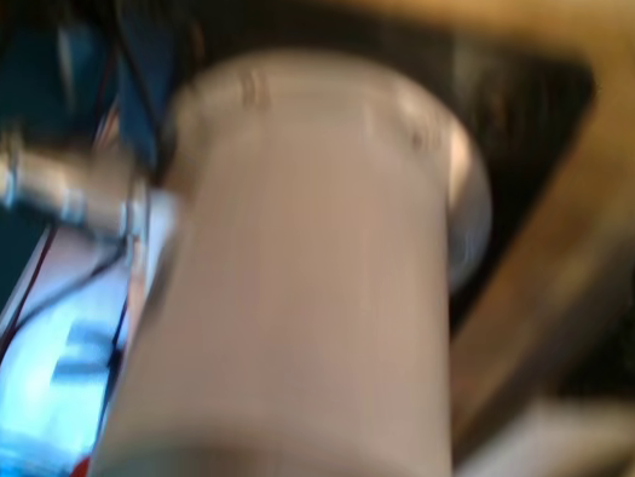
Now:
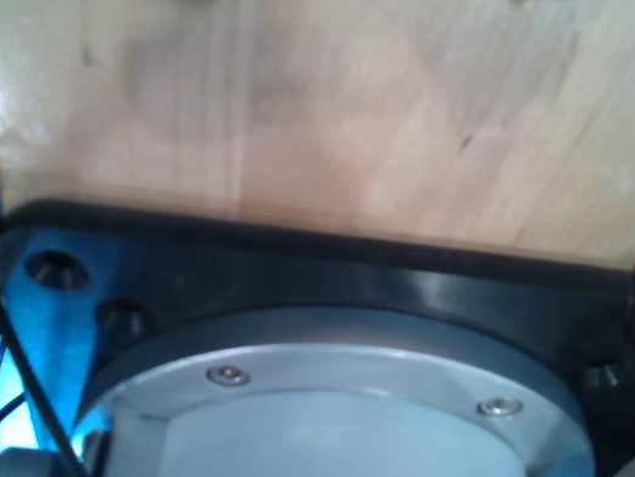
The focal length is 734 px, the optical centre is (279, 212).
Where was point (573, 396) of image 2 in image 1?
[480, 133]
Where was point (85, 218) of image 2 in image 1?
out of view
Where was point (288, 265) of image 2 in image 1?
[300, 12]
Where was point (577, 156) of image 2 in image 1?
out of view
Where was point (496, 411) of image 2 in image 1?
[426, 132]
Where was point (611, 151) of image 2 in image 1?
out of view
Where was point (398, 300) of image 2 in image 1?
[368, 45]
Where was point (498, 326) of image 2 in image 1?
[431, 71]
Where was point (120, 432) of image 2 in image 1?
[185, 129]
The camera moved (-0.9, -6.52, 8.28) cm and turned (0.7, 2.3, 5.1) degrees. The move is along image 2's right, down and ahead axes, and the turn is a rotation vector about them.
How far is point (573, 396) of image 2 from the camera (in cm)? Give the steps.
Match in image 1: (480, 133)
Lens distortion: small
Without the rotation = (480, 133) rotated by (-0.7, -2.3, -5.1) degrees = (441, 127)
Disparity in y = 127 - 396 = -269 px
Pixels from centre = 127 - 212 = -85 px
Depth = (focal length * move down - pixels from centre * move ahead) / disparity = (734 * (-6.52) - (-85) * 8.28) / (-269) = (-4785.68 - (-703.8)) / (-269) = -4081.88 / (-269) = 15.2 cm
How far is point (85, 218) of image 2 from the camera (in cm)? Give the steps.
Match in image 1: out of view, so can't triangulate
Depth ~ 13.3 cm
